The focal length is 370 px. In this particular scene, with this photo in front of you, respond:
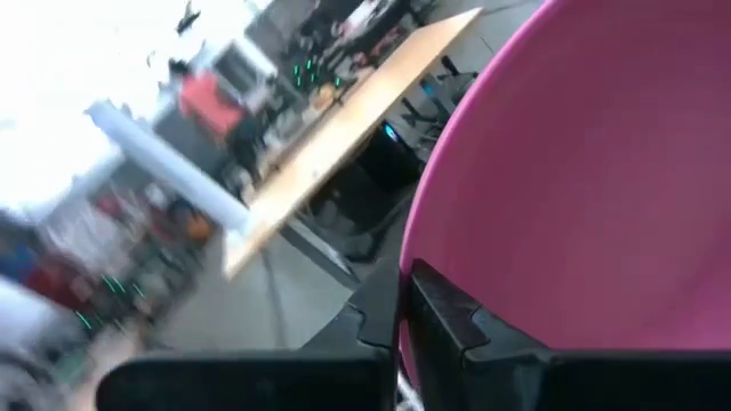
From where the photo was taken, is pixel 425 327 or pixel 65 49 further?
pixel 65 49

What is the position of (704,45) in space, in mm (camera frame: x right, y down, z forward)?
(108, -53, 118)

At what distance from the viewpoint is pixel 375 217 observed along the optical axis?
8.134ft

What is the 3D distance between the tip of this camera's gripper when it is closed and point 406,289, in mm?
18

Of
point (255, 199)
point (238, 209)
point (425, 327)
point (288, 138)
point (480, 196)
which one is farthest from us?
point (288, 138)

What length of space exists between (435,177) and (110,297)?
11.430 feet

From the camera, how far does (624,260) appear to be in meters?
0.142

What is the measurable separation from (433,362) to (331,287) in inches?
98.51

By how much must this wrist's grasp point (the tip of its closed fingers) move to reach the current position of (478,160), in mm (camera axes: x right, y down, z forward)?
(24, -35, 7)

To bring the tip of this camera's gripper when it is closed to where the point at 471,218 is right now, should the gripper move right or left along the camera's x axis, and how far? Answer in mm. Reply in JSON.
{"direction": "right", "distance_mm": 24}

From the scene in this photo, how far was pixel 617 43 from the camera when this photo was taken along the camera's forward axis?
0.114 metres

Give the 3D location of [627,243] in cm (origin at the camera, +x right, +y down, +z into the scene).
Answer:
(9.9, 1.3, 14.1)

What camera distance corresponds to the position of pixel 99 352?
2627 mm

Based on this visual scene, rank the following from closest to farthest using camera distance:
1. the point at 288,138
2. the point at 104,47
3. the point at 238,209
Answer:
the point at 238,209, the point at 288,138, the point at 104,47

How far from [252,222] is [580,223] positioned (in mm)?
1942

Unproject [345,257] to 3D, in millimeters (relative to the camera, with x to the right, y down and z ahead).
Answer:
(-159, 329, 2539)

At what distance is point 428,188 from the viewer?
0.104 m

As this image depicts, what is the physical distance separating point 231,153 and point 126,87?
43.95 inches

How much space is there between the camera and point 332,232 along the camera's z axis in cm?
239.4

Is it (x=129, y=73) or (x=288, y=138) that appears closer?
(x=288, y=138)

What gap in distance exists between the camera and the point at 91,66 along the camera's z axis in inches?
112.34

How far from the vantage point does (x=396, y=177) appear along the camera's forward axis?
2.682 meters

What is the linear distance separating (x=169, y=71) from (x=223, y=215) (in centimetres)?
172.8

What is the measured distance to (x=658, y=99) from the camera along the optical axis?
0.415ft

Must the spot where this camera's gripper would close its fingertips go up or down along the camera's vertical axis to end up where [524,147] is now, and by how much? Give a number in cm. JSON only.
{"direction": "up", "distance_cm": 3.9}

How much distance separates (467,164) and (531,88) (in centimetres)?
2.9

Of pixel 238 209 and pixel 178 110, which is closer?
pixel 238 209
